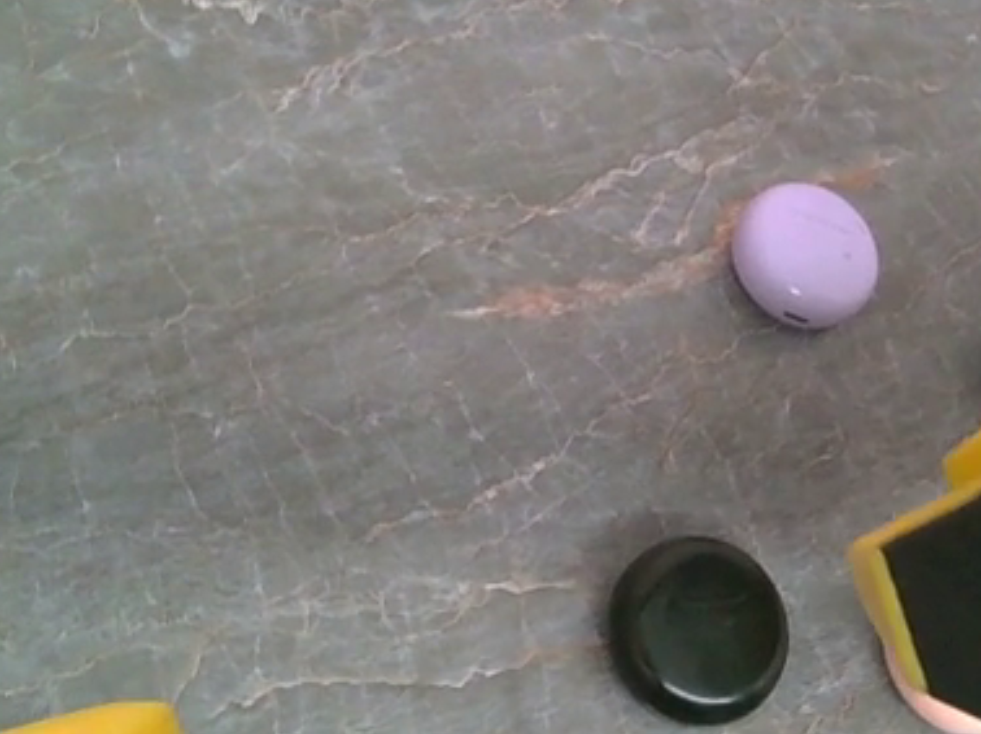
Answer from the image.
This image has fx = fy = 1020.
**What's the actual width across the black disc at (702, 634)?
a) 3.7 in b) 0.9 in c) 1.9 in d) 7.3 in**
c

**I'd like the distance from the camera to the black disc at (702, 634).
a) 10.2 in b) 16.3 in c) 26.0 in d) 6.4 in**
a

